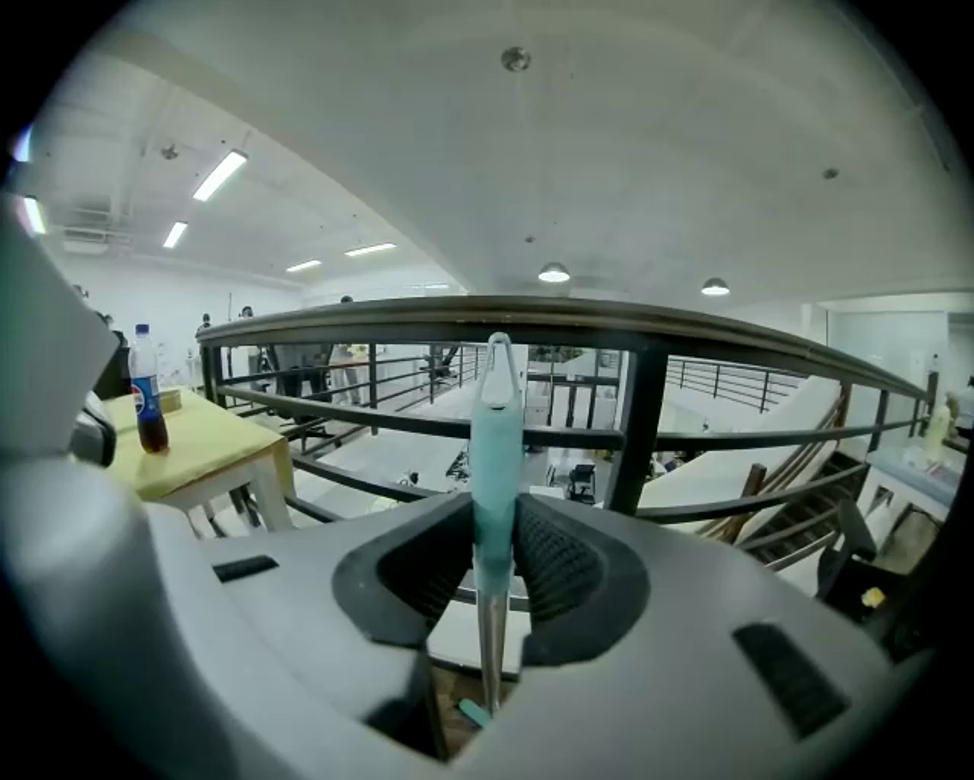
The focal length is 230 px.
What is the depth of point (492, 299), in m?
0.360
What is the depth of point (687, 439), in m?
0.348
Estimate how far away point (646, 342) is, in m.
0.334
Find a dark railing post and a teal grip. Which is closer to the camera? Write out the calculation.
Dark railing post: pixel (647, 366), depth ≈ 34.4 cm
Teal grip: pixel (495, 418), depth ≈ 9.4 cm
Compare the depths: 9.4 < 34.4
Closer to the camera: teal grip
